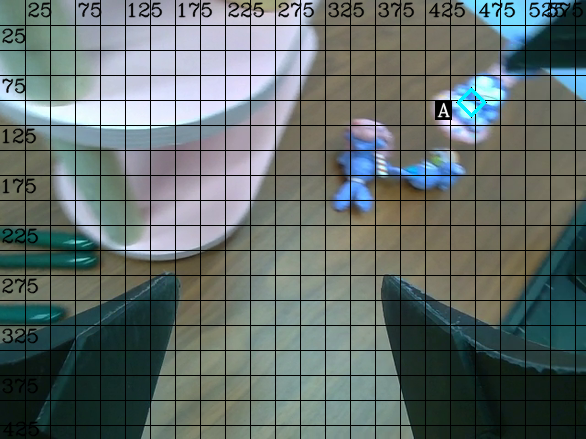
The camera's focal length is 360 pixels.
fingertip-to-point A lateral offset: 17.5 centimeters right.
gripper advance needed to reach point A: 22.9 centimeters.
